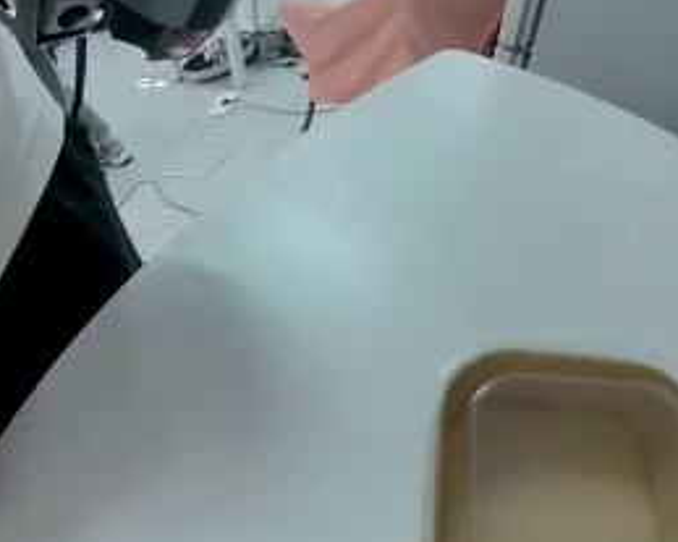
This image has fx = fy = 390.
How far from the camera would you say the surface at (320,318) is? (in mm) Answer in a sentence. In camera coordinates, the surface at (320,318) has a depth of 216 mm.
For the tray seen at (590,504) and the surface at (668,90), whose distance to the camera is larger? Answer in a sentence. For the tray seen at (590,504) versus the surface at (668,90), the deeper object is the surface at (668,90).
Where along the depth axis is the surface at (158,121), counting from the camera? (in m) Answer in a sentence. The surface at (158,121) has a depth from the camera of 1.929 m.
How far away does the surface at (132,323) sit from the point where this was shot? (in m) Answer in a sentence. The distance between the lens and the surface at (132,323) is 0.227 m.
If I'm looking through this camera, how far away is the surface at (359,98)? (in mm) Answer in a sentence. The distance between the lens and the surface at (359,98) is 392 mm.
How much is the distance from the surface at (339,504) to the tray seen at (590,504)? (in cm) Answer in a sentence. The direct distance between the surface at (339,504) and the tray seen at (590,504) works out to 11.2 cm.
